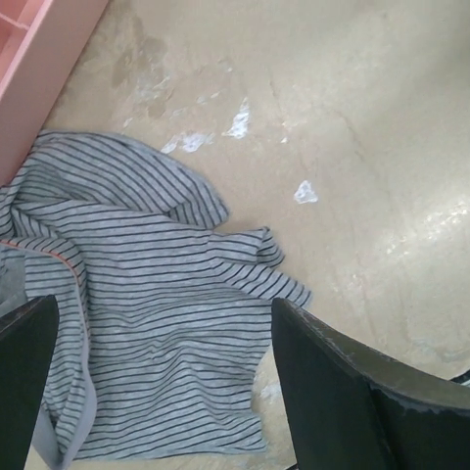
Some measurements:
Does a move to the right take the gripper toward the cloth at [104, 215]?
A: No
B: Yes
A
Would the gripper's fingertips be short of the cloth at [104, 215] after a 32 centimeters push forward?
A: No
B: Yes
A
